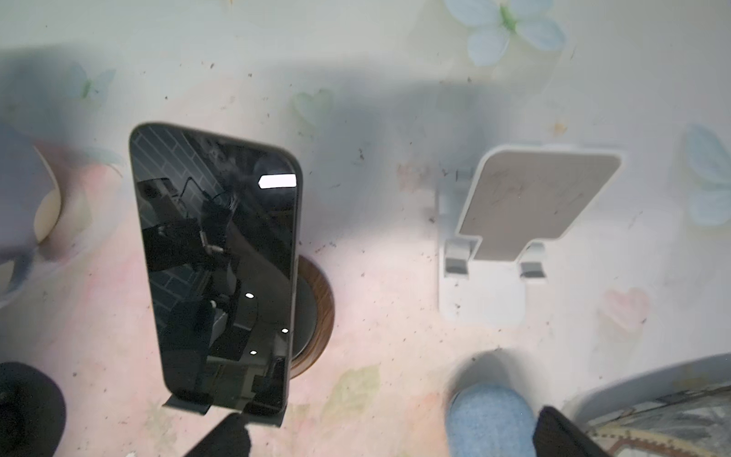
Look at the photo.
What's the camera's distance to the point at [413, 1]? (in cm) The camera is 29.1 centimeters from the point at [413, 1].
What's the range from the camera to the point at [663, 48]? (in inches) I'd say 10.5 inches.
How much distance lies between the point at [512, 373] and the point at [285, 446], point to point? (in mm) Straight line: 177 millimeters.
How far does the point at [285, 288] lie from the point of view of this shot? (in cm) Close to 15.2 centimeters.
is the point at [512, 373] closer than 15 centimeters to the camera No
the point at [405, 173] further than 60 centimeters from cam No
